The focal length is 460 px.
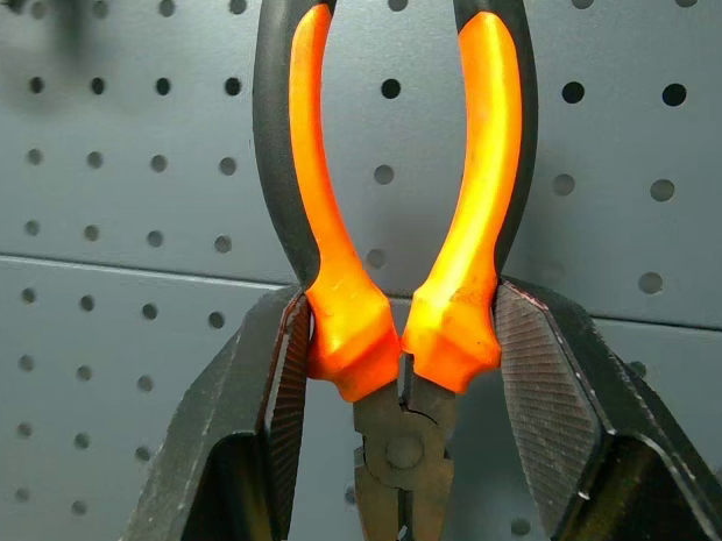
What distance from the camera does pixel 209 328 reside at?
0.526ft

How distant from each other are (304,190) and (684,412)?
0.131 m

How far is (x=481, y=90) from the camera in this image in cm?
8.3

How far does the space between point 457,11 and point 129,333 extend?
0.150m

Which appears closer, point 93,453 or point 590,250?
point 590,250

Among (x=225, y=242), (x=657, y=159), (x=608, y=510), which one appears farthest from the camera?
(x=225, y=242)

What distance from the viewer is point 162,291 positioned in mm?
163

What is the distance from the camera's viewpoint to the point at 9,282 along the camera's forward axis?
0.578 ft

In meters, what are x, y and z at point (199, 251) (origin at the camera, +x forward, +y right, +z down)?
(0.160, -0.056, -0.007)

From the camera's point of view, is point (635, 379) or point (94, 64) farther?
point (94, 64)

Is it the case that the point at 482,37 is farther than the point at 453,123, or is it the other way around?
the point at 453,123

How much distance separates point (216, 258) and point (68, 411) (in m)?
0.087

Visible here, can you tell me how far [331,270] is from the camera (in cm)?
8.4

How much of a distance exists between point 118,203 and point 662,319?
0.604ft

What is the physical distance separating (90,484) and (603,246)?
20.2 cm

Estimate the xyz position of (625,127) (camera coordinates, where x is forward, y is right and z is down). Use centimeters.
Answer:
(13.3, 7.7, -4.2)

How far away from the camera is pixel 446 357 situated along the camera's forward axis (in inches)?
3.49

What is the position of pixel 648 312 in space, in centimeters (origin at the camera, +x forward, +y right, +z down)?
(13.5, 8.5, 1.2)

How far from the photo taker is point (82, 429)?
0.173 meters

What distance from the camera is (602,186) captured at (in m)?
0.135

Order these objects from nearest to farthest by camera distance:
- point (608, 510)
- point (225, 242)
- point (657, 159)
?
1. point (608, 510)
2. point (657, 159)
3. point (225, 242)

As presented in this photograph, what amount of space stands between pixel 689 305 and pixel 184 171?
0.545 feet

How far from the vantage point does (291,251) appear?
0.084 meters
